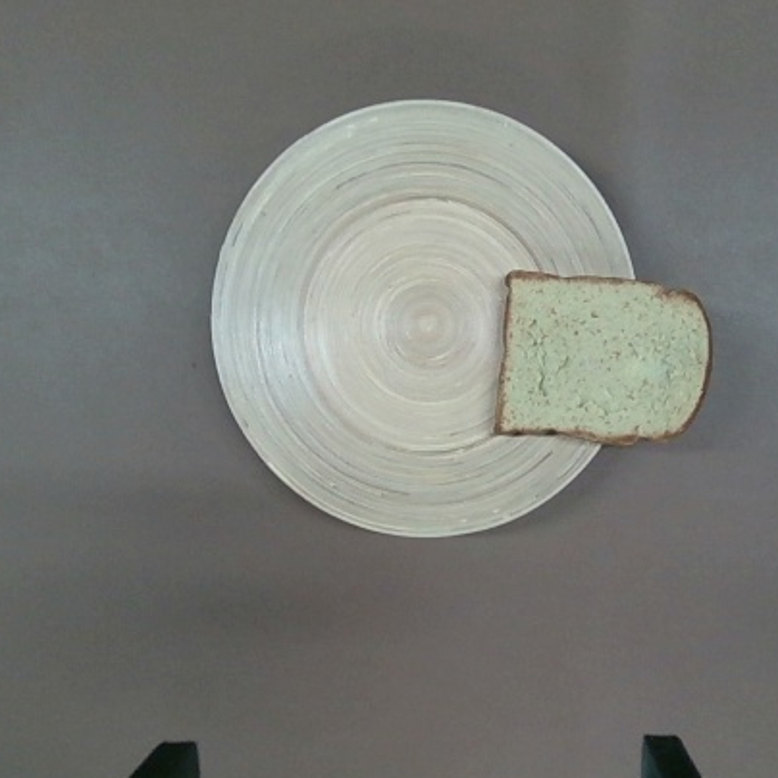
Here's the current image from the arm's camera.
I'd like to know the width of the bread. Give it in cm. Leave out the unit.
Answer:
14.1
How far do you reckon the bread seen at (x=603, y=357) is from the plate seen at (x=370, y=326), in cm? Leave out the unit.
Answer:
17.2
